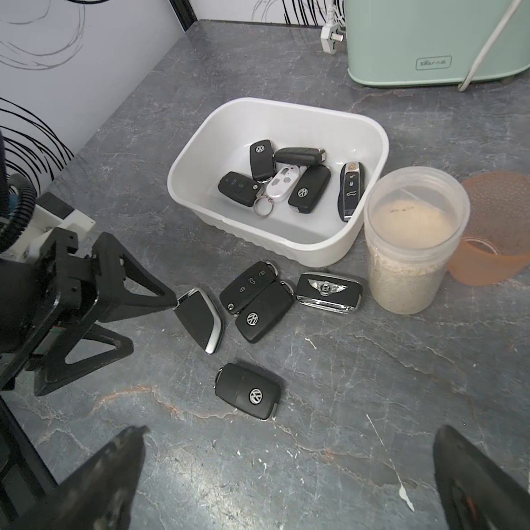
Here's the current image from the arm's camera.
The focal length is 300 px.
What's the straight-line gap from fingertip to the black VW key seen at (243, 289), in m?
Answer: About 0.238 m.
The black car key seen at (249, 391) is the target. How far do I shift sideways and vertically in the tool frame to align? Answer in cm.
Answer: Aligning the claw with the black car key seen at (249, 391) in the gripper's frame takes 3.9 cm left and 13.7 cm down.
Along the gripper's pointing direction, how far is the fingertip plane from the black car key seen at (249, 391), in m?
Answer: Estimated 0.137 m.
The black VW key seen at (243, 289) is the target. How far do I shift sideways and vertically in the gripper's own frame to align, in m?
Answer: To center the black VW key seen at (243, 289) on the tool axis, the gripper moves 0.053 m left and 0.082 m down.
